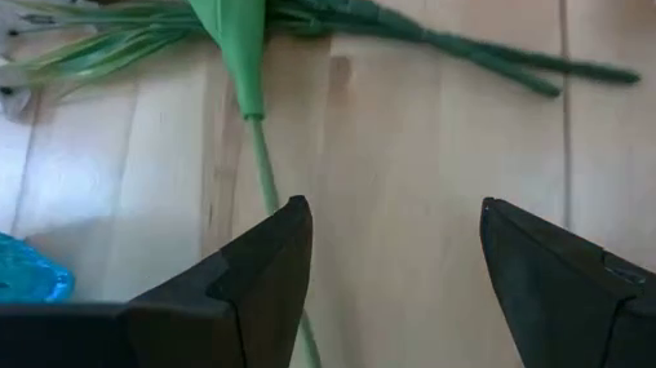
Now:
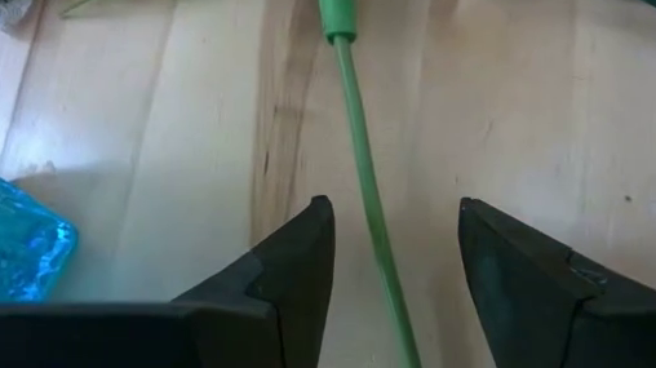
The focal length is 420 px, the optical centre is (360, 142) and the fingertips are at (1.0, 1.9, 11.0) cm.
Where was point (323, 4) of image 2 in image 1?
[238, 91]
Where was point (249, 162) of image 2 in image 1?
[198, 213]
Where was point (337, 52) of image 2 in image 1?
[251, 129]
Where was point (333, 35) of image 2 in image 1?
[247, 115]
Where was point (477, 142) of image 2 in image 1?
[368, 187]
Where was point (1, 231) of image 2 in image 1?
[11, 286]
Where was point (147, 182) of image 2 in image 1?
[123, 234]
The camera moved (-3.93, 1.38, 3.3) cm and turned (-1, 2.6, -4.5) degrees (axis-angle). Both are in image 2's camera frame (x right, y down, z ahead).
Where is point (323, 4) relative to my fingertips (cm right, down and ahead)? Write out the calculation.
In image 1: (238, 91)
Lens distortion: small
Corrected for the turn = (238, 91) rotated by (1, -2.6, 4.5) degrees = (221, 72)
Disparity in x = 221 - 323 = -102 px
Pixels from centre = 221 - 360 = -139 px
Depth = (focal length · move right - pixels from centre · move ahead) / disparity = (420 · (-3.93) - (-139) · 3.3) / (-102) = (-1650.6 - (-458.7)) / (-102) = -1191.9 / (-102) = 11.7 cm
Right of the camera = (x - centre x) · depth / focal length = (323 - 360) · 11.7 / 420 = -1.0 cm
Down from the camera = (y - centre y) · depth / focal length = (4 - 142) · 11.7 / 420 = -3.8 cm
From the fingertips = (right, down, depth) - fingertips = (-1.0, -3.8, 11.7) - (1.0, 1.9, 11.0) = (-2.0, -5.7, 0.7) cm
Would closing now pinch that exact spot? no
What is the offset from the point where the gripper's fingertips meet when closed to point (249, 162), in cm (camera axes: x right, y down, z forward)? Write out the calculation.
In image 1: (198, 213)
Lens distortion: small
Corrected for the turn = (198, 213) rotated by (1, -2.6, 4.5) degrees = (171, 193)
Disparity in x = 171 - 249 = -78 px
Pixels from centre = 171 - 360 = -189 px
Depth = (focal length · move right - pixels from centre · move ahead) / disparity = (420 · (-3.93) - (-189) · 3.3) / (-78) = (-1650.6 - (-623.7)) / (-78) = -1026.9 / (-78) = 13.2 cm
Right of the camera = (x - centre x) · depth / focal length = (249 - 360) · 13.2 / 420 = -3.5 cm
Down from the camera = (y - centre y) · depth / focal length = (162 - 142) · 13.2 / 420 = 0.6 cm
From the fingertips = (right, down, depth) - fingertips = (-3.5, 0.6, 13.2) - (1.0, 1.9, 11.0) = (-4.5, -1.3, 2.2) cm
Would closing now pinch that exact spot? no
